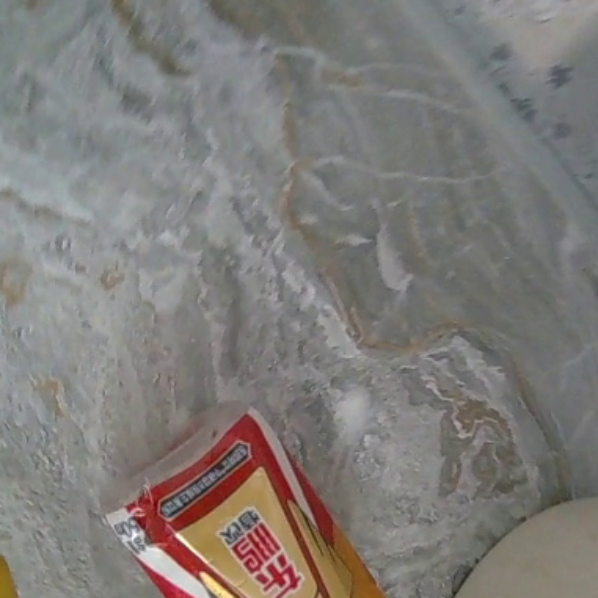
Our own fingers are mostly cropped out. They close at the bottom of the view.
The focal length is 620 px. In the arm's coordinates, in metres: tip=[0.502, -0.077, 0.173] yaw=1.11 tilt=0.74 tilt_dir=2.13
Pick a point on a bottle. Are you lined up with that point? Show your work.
Bottle: pixel (225, 523)
Spot straight below the gripper: (180, 528)
Gap right in the picture ~ 0.013 m
Gap up in the picture ~ 0.001 m
Picture right, in the arm's axes = (cos(yaw), sin(yaw)) = (cos(1.11), sin(1.11)) = (0.445, 0.896)
Picture up, in the arm's axes = (-sin(yaw), cos(yaw)) = (-0.896, 0.445)
Move = gap right * picture right + gap up * picture up = 0.013 * (0.445, 0.896) + 0.001 * (-0.896, 0.445) = (0.005, 0.012) m
Target = tip + move = (0.502, -0.077) + (0.005, 0.012) = (0.507, -0.065) m
Length of the move = sqrt(0.005**2 + 0.012**2) = 0.013 m
Lined up (within 0.02 m)? 0.013 < 0.02, so yes
